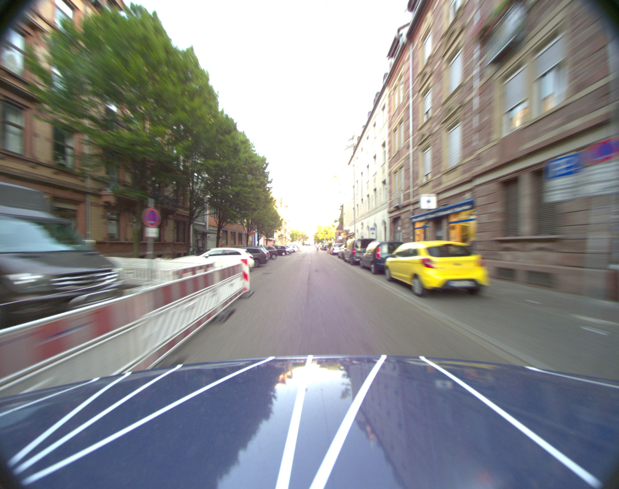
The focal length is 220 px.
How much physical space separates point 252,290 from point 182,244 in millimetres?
17615

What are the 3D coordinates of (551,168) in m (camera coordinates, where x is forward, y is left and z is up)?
(4.31, -4.77, 1.54)

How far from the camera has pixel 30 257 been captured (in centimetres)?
419

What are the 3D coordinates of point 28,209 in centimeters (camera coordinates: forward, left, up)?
(485, 630, 84)

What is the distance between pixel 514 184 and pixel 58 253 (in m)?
12.8

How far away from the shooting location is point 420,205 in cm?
1176

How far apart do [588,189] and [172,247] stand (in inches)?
961

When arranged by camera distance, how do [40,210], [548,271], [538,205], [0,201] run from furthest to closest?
[538,205] → [548,271] → [40,210] → [0,201]

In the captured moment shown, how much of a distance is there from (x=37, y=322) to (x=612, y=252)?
37.5 feet

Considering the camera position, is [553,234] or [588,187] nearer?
[588,187]

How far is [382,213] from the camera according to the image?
20.8m

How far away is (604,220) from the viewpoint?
16.0 ft

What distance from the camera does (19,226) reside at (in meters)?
4.40

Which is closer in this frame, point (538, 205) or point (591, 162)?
point (591, 162)

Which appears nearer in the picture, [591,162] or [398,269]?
[591,162]

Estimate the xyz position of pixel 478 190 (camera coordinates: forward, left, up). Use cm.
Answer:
(859, -663, 223)

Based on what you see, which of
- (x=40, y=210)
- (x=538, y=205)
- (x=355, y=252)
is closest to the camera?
(x=40, y=210)

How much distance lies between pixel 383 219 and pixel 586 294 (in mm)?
15886

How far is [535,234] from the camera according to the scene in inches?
263

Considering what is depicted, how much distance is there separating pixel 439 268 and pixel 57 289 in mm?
7996

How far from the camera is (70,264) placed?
14.8 ft

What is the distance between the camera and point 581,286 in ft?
17.4

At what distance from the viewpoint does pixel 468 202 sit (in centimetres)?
941
